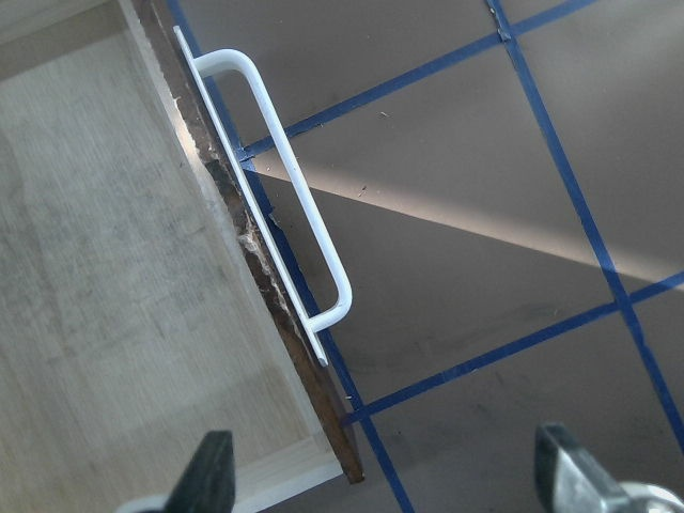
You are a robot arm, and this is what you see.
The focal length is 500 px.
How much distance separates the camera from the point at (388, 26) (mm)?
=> Approx. 404mm
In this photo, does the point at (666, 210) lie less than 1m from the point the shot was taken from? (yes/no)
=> Yes
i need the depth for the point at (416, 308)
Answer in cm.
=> Approx. 41.7cm
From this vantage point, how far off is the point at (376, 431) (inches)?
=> Approx. 16.7in
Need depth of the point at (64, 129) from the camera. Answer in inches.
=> Approx. 11.9in
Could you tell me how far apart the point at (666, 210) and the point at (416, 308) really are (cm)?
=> Approx. 21.8cm
